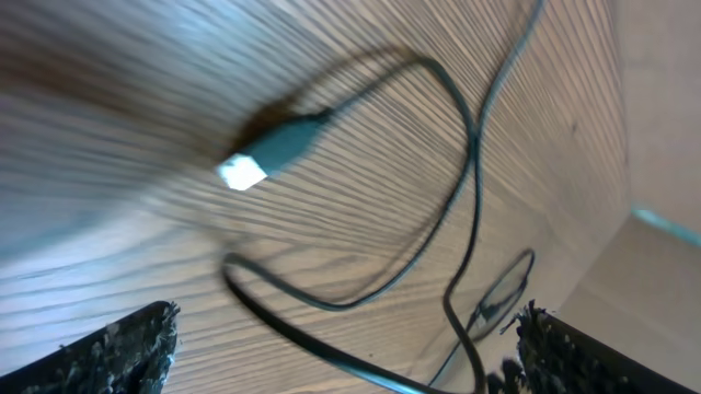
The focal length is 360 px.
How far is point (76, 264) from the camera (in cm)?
12.4
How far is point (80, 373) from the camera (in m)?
0.063
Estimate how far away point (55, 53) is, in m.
0.095
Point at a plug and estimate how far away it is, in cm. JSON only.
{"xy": [268, 154], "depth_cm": 13.9}
